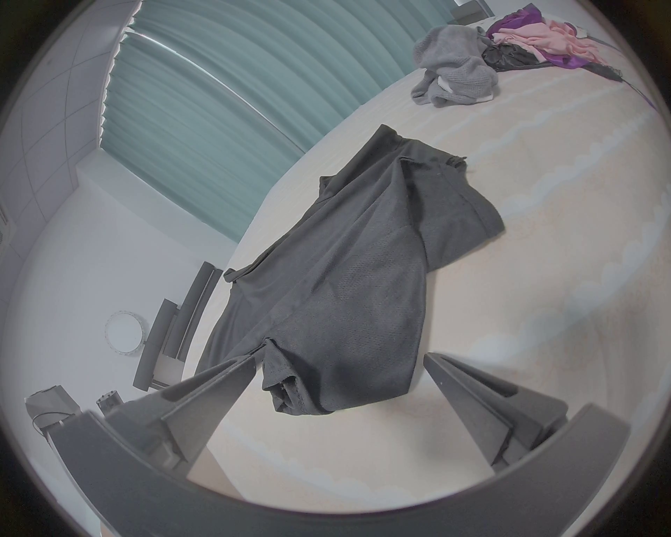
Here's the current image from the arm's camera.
Determine the distance from the point at (295, 167) to the point at (450, 174). (in millimeters)
=> approximately 1091 millimetres
Between the point at (210, 147) and the point at (450, 174), what's closest to the camera?
=> the point at (450, 174)
Does the camera see the point at (295, 167) from a shorter distance than the point at (474, 255)? Write 1 for yes and 0 for no.
=> 0
Estimate, in the real 3D scene, the distance from the point at (474, 255) to the point at (391, 142). (in millimeters)
=> approximately 207 millimetres
